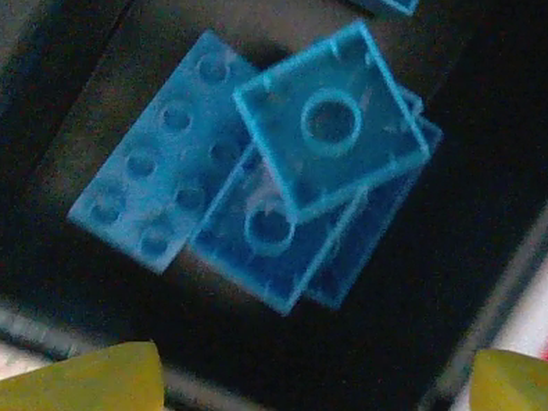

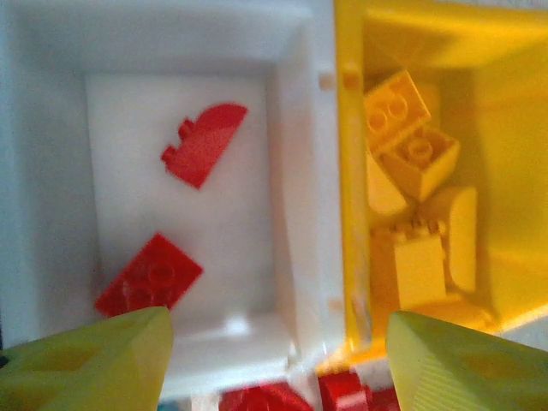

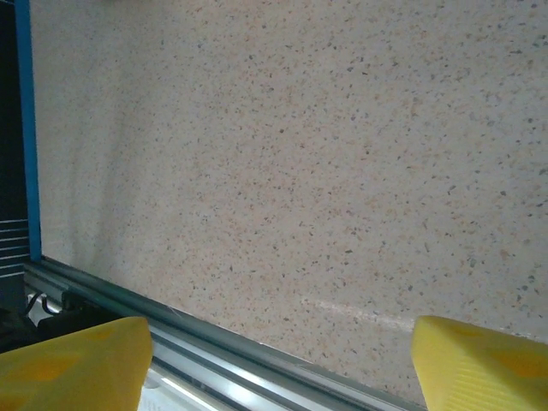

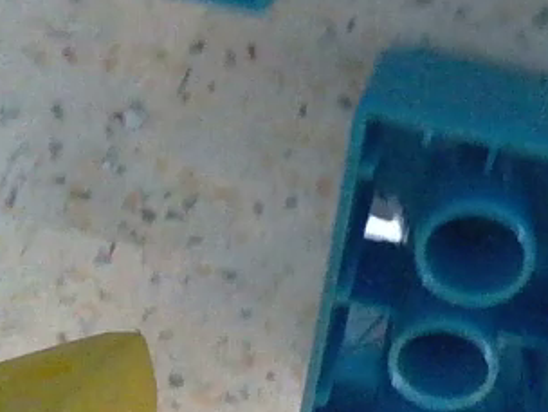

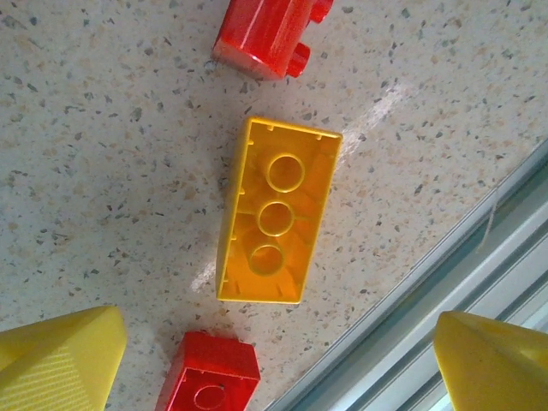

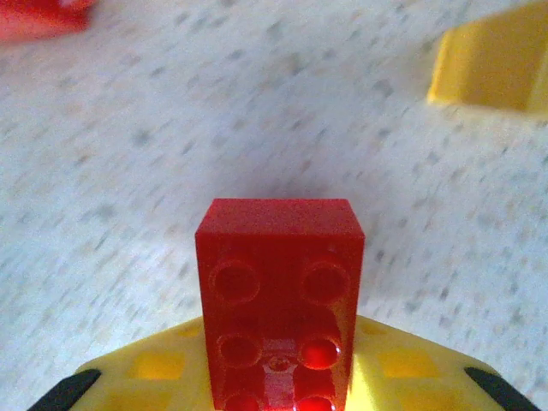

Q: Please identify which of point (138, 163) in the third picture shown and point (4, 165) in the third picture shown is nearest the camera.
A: point (138, 163) in the third picture shown
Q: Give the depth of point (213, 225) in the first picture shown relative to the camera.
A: 146 millimetres
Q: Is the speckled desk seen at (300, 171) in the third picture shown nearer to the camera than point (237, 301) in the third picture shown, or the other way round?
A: the speckled desk seen at (300, 171) in the third picture shown
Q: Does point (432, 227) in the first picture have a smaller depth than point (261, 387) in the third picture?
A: yes
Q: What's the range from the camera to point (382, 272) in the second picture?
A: 201 millimetres
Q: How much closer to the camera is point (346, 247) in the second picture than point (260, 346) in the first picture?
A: 53 millimetres
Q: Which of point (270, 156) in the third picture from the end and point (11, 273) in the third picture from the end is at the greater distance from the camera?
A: point (11, 273) in the third picture from the end
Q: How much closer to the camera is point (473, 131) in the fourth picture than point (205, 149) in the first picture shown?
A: 82 millimetres
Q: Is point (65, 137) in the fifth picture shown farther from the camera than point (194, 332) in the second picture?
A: no
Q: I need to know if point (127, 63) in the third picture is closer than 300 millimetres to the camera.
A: no
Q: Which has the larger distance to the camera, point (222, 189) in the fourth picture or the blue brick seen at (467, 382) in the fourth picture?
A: point (222, 189) in the fourth picture
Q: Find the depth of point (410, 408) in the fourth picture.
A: 90 millimetres
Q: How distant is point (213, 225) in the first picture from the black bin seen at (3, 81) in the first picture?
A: 68 millimetres
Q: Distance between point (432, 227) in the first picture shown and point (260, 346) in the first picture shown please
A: 75 millimetres
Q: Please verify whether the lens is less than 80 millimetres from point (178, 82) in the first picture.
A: no
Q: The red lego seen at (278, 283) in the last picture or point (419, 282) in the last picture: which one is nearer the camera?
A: the red lego seen at (278, 283) in the last picture
